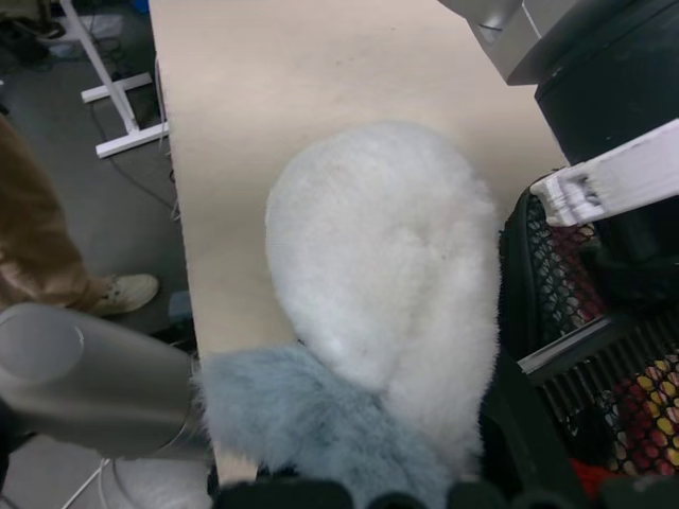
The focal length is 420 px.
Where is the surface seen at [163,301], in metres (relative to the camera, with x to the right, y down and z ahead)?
(-0.427, 0.114, 1.043)

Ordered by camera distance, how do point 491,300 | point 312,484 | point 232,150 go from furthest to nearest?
point 232,150
point 491,300
point 312,484

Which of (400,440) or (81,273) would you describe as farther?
(81,273)

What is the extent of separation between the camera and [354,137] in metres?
0.076

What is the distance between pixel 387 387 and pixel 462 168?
40 millimetres

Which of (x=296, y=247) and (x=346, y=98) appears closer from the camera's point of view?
(x=296, y=247)

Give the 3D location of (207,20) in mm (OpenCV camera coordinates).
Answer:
(-103, -191, 336)

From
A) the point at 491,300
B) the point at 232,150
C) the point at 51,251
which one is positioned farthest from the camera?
the point at 51,251

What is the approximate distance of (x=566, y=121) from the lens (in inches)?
3.91

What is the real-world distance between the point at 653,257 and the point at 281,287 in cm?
9.4

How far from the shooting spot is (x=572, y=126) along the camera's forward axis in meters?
0.098

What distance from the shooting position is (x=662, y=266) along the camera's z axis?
10.2 cm

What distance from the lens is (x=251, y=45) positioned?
307 millimetres

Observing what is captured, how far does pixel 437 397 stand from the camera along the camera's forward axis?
0.065 metres

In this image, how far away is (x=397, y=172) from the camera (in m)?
0.073

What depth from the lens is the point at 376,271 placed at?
0.228 ft

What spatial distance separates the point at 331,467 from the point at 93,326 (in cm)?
32.1

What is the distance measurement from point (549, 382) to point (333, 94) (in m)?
0.220

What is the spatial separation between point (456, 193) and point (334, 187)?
0.070ft

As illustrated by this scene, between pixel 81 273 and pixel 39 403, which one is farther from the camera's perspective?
pixel 81 273

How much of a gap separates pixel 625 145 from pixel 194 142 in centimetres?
21.7

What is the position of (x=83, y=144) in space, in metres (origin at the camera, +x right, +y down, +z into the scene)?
(-0.890, -0.395, 1.465)

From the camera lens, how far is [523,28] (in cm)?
9.2
